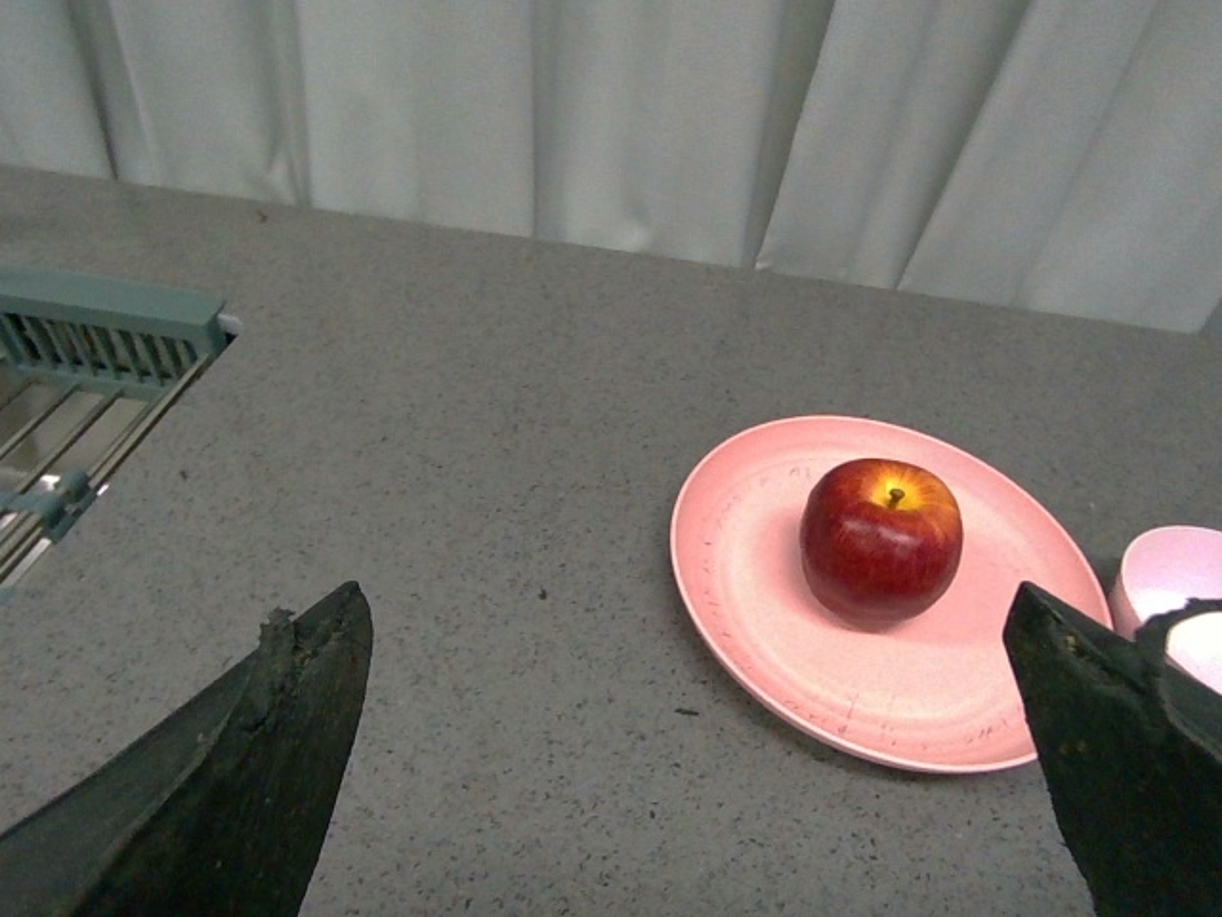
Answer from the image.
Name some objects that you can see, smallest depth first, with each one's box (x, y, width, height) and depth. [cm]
- red apple: [800, 458, 164, 165]; 35.2 cm
- pink plate: [670, 416, 439, 358]; 37.4 cm
- pink cup: [1109, 525, 113, 168]; 42.3 cm
- white curtain: [0, 0, 1222, 332]; 57.8 cm
- gray dish rack: [0, 266, 237, 332]; 61.2 cm

